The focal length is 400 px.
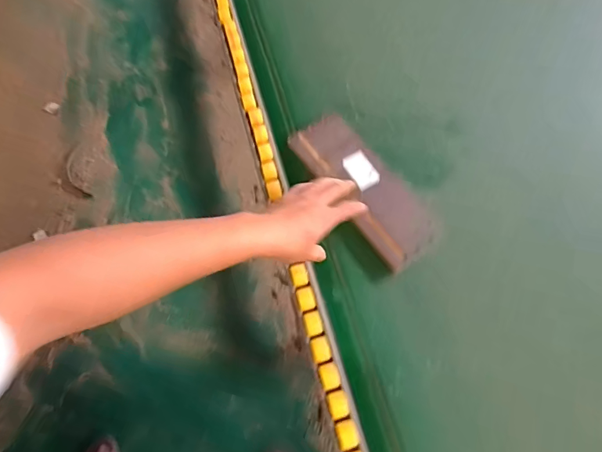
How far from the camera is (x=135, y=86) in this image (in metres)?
1.76

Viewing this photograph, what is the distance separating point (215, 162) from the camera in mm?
1638

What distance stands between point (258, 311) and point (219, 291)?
0.516 ft

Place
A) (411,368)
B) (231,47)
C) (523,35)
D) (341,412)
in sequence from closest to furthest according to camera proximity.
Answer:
1. (341,412)
2. (411,368)
3. (231,47)
4. (523,35)

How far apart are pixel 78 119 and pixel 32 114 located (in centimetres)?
15.5

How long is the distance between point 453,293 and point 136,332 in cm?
111.5

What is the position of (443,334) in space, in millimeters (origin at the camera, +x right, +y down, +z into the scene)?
(217, 166, 610)

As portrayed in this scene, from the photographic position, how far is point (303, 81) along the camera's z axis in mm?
773

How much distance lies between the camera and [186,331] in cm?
139.0

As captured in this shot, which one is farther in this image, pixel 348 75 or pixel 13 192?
pixel 13 192

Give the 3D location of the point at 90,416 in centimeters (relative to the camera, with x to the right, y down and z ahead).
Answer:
(-66.8, 60.4, 127.2)

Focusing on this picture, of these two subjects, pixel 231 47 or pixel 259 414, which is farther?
pixel 259 414

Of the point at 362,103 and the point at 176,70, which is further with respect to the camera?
the point at 176,70

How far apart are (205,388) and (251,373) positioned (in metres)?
0.16

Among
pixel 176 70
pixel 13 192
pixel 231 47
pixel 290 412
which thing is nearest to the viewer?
pixel 231 47

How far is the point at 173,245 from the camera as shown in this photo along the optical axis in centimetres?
39.2

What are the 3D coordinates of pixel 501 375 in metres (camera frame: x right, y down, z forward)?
(0.302, 0.225, 0.603)

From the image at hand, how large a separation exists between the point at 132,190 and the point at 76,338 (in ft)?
1.86

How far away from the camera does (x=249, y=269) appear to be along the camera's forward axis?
4.768 feet

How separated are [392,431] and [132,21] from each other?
6.375 feet

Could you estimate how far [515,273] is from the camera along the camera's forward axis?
68.4cm

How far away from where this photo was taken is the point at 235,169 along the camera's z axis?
1.61 meters

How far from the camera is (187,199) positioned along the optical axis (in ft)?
5.18
